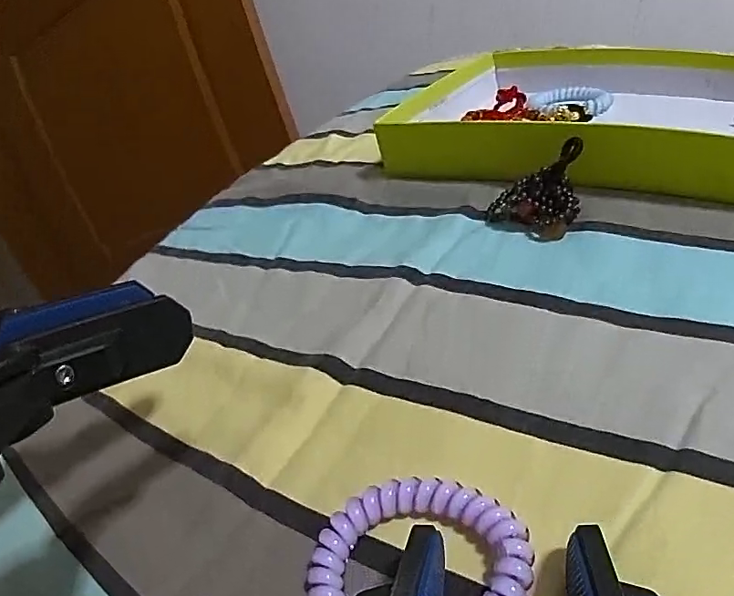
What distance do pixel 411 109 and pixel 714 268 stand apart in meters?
0.205

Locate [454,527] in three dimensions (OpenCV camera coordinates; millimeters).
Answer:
(20, 55, 127)

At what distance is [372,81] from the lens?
1364mm

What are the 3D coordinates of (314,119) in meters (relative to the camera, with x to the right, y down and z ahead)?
(-0.157, -0.479, 1.462)

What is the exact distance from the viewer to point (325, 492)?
0.494 feet

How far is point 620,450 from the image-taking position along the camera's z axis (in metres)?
0.128

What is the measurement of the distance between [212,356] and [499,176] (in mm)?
156

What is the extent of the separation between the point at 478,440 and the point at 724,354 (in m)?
0.078

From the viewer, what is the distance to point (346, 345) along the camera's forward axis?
0.661 ft

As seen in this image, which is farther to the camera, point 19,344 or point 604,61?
point 604,61

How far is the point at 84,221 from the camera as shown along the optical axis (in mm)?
1391

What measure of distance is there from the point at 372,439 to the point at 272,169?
278 mm

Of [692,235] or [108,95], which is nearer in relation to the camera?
[692,235]

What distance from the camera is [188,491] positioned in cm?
16.9

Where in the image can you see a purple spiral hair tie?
(358, 520)

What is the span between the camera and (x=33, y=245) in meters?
1.509

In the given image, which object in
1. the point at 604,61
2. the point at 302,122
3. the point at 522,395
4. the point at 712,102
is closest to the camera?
the point at 522,395

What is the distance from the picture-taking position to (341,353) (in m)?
0.198
